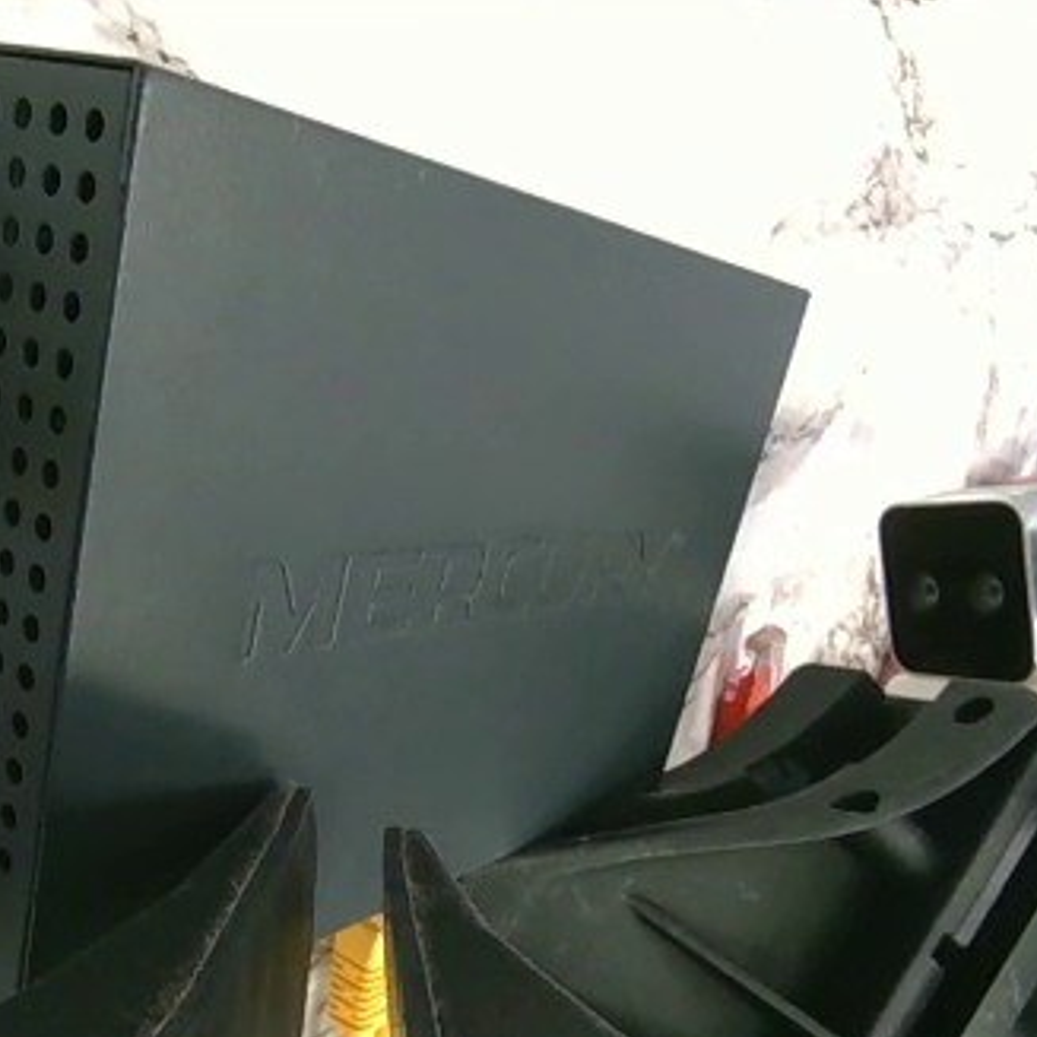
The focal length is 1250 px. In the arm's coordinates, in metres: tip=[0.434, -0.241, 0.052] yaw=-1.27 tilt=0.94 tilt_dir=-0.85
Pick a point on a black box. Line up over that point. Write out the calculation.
Black box: at (344, 455)
Where the gripper would land: (297, 837)
Error right in the image ≈ 0.012 m
Error up in the image ≈ 0.045 m
Image right, in the arm's axes = (cos(yaw), sin(yaw)) = (cos(-1.27), sin(-1.27)) = (0.296, -0.955)
Image up, in the arm's axes = (-sin(yaw), cos(yaw)) = (0.955, 0.296)
Move = error right · image right + error up · image up = 0.012 · (0.296, -0.955) + 0.045 · (0.955, 0.296) = (0.047, 0.002) m
Target = tip + move = (0.434, -0.241) + (0.047, 0.002) = (0.481, -0.239) m
Distance to move = √(0.047² + 0.002²) = 0.047 m
Already lined up (within 0.02 m)? 0.047 ≥ 0.02, so no
